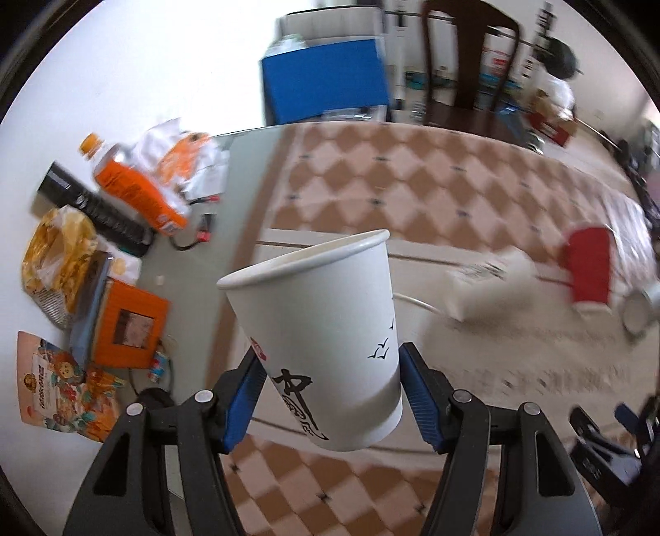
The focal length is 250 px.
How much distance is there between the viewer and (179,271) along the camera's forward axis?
36.4 centimetres

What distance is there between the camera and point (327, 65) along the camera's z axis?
26.83 inches

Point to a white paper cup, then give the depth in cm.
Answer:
(326, 330), 7.4 cm

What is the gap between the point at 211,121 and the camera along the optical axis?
0.541 metres

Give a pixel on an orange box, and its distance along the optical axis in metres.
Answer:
[128, 326], 0.268 metres

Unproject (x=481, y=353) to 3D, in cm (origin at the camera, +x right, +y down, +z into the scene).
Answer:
(18.0, 8.9, 25.8)

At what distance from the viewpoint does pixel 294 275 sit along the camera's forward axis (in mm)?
68

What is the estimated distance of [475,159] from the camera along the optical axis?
33.9cm

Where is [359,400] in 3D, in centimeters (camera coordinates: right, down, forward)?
(1.0, 4.4, 8.5)

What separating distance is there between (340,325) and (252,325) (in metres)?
0.029

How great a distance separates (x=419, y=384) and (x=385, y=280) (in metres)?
0.041

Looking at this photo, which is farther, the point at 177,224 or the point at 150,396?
the point at 177,224

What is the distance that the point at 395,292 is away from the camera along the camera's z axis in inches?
11.74

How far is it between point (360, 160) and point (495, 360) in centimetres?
34.7

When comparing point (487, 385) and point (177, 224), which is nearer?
point (487, 385)

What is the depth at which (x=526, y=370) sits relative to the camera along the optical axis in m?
0.238

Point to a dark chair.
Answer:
[466,54]

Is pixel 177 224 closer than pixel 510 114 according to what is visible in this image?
Yes

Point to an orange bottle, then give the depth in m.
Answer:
(136, 186), 0.262 m

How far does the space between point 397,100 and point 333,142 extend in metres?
1.507

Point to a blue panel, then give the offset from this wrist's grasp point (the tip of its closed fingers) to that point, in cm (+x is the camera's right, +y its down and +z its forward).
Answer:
[326, 87], offset (-2.0, -74.8, 61.0)

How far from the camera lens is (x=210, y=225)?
378mm
